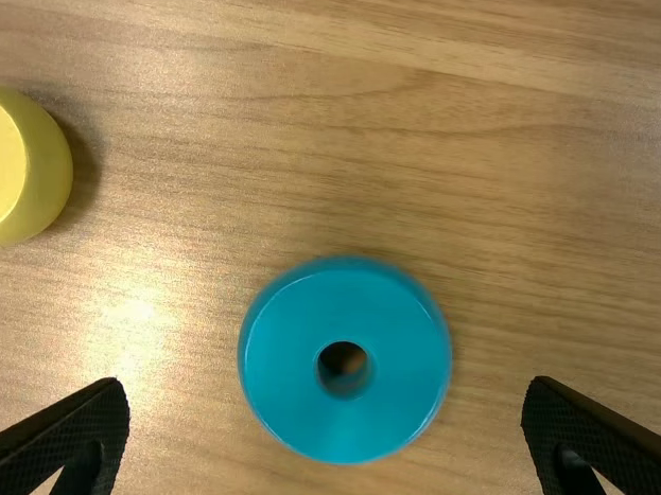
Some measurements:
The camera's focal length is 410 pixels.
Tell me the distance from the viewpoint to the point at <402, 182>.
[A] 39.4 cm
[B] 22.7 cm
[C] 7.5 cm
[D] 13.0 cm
D
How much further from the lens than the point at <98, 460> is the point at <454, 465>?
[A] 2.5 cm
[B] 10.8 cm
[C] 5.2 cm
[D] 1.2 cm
C
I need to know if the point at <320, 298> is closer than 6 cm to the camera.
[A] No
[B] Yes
A
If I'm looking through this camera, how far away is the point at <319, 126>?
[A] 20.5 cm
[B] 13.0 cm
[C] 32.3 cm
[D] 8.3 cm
B
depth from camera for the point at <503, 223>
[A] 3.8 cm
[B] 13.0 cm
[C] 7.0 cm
B
